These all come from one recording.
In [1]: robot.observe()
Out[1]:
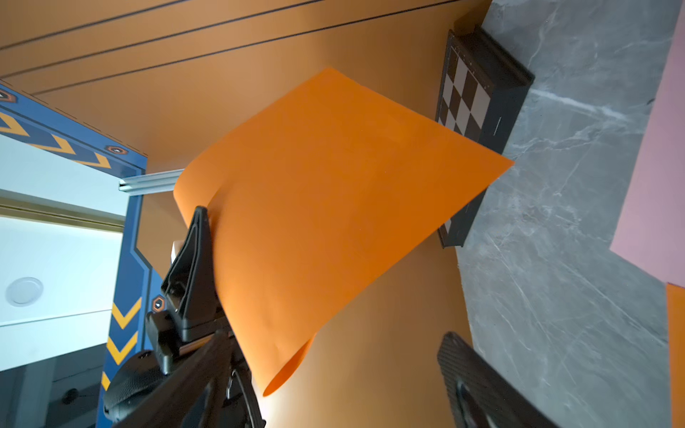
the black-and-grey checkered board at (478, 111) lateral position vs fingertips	170 millimeters right
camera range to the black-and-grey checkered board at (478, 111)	289 millimeters
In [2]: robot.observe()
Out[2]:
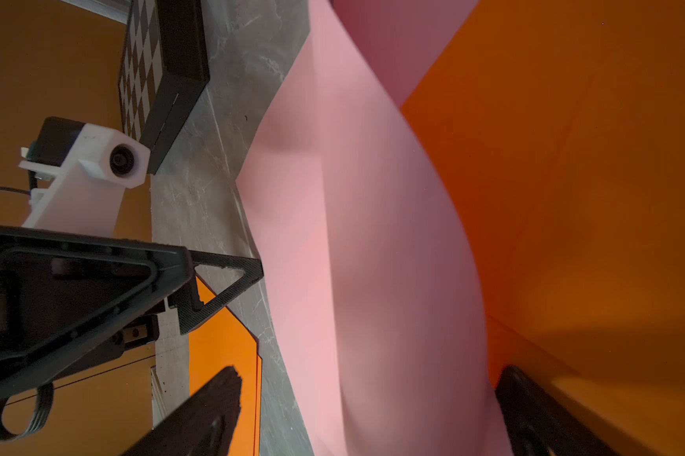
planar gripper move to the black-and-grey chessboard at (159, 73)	214 millimeters left, 100 millimeters up
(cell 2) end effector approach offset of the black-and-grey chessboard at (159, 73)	239 millimeters
